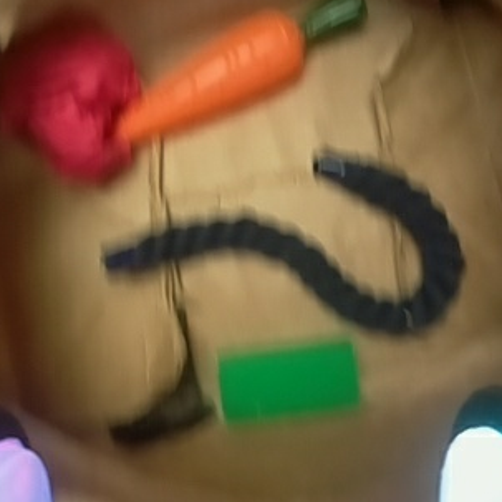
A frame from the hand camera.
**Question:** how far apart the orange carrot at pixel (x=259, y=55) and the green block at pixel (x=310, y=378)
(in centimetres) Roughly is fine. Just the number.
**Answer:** 14

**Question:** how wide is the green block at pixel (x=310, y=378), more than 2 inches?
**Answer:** Nope

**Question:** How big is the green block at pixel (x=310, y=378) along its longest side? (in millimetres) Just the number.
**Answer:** 62

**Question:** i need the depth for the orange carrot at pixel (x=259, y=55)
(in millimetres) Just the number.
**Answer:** 239

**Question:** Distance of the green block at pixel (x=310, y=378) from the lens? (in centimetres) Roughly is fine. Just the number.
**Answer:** 24

